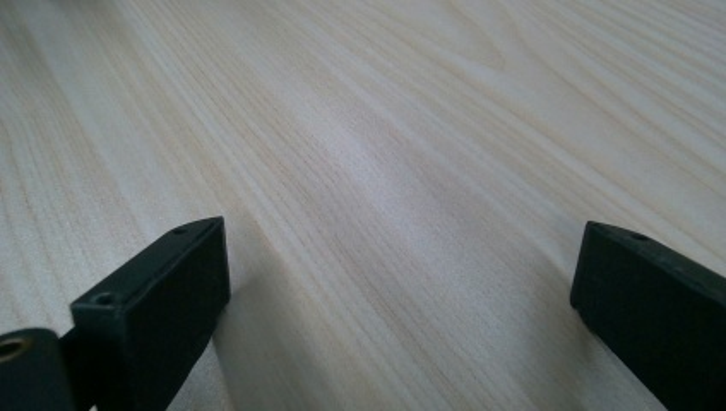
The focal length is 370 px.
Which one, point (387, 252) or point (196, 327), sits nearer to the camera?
point (196, 327)

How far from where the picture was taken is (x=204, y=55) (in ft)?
0.463

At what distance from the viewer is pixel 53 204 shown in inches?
4.41

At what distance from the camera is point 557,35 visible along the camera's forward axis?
5.71 inches

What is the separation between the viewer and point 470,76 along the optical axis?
135 mm

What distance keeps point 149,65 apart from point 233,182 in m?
0.065

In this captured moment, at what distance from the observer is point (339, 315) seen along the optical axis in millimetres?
96

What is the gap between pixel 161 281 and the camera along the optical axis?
0.061m

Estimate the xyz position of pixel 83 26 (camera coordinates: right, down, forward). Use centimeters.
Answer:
(-11.4, -7.3, 15.0)

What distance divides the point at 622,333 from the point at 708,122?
0.100 m

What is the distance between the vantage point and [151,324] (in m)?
0.059

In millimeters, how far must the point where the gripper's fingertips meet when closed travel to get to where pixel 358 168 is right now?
21

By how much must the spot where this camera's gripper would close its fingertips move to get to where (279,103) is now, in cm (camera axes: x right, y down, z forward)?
(-3.8, -4.2, 1.7)

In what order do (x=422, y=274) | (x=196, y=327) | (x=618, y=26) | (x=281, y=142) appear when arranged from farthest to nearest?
(x=618, y=26) > (x=281, y=142) > (x=422, y=274) > (x=196, y=327)

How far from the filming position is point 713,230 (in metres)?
0.106

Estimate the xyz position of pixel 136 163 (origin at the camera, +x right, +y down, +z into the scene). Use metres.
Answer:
(-0.073, -0.013, 0.119)

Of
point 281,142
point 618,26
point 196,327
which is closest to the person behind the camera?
point 196,327

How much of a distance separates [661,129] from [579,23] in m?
0.056

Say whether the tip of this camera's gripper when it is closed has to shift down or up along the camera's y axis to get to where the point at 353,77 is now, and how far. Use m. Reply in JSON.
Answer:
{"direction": "up", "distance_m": 0.053}

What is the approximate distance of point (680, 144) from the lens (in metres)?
0.120

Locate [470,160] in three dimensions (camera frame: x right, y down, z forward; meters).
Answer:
(0.034, -0.014, 0.118)

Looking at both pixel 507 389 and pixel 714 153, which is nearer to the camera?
pixel 507 389

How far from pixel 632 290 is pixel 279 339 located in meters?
0.077

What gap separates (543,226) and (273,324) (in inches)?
3.14

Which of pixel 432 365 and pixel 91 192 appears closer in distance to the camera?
pixel 432 365

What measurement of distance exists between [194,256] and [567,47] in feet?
0.491

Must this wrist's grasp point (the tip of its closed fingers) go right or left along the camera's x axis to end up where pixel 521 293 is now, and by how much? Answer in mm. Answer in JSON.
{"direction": "right", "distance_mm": 33}
